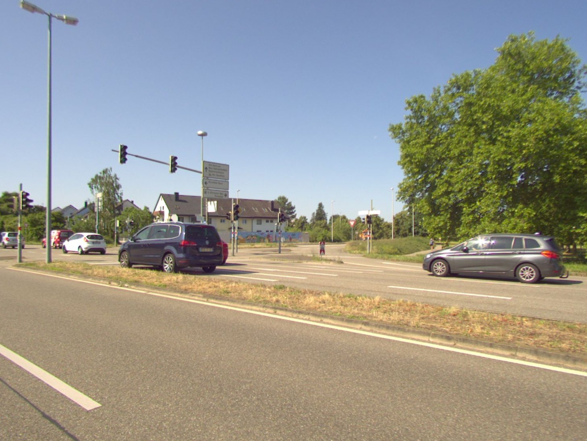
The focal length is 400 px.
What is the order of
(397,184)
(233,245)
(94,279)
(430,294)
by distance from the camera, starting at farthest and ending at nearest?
(397,184) → (233,245) → (94,279) → (430,294)

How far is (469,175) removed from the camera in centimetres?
2858

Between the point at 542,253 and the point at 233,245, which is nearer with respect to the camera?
the point at 542,253

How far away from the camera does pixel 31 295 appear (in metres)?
9.12

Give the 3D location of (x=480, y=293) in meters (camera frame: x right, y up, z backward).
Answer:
(4.53, -1.74, -9.95)

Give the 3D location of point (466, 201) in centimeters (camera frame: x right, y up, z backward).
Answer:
(1199, 124, -2846)

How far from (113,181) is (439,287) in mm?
69392

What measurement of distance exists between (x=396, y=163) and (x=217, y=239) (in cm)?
2064

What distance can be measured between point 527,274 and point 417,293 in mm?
5839

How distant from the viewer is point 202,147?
43223mm

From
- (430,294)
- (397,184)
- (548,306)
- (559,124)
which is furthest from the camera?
(397,184)

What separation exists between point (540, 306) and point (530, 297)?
1583 millimetres

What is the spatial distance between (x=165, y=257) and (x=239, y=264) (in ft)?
23.6

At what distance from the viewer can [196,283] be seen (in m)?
9.90

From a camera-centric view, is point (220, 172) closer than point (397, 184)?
Yes

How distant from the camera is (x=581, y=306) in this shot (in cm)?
813

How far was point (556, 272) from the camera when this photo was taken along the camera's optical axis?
1280 centimetres

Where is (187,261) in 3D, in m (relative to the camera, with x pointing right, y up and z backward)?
(-3.39, -1.26, -12.63)

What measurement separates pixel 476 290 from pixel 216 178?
2298 cm

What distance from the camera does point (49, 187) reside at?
1614 cm

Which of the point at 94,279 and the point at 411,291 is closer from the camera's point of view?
the point at 411,291

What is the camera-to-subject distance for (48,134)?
16173 millimetres

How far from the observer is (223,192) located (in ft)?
102
